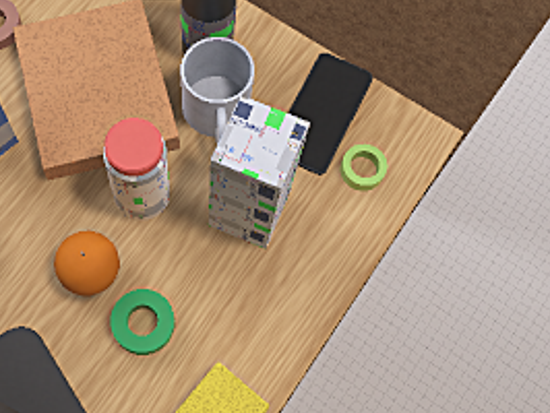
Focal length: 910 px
(1) More than 24 in between the camera and the phone located at <327, 108>?
Solution: Yep
(2) Depth to the surface at <300, 139>, please.
Solution: About 32.5 in
(3) Is the surface at <104, 269> less than 60 in out from the lens?
Solution: Yep
(4) how far apart the surface at <300, 139> and the surface at <123, 244>
Solution: About 10.5 in
(5) From the camera, how far is the surface at <123, 244>?
Solution: About 38.7 in
(6) Which is at a greater distance from the camera, the surface at <54, 79> or the surface at <439, 308>?
Solution: The surface at <439, 308>
(7) Find the distance between the surface at <92, 162> and the camera.
Solution: About 38.8 in
(8) Give an estimate of the distance between the surface at <104, 269> and the phone located at <327, 108>.
Solution: About 12.5 in
